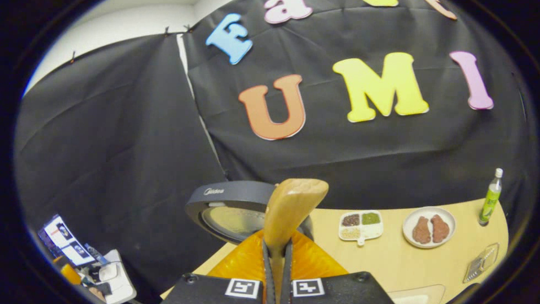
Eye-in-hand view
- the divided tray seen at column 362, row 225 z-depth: 0.520 m
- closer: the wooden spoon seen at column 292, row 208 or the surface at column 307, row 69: The wooden spoon seen at column 292, row 208
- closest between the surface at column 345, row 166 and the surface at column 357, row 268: The surface at column 357, row 268
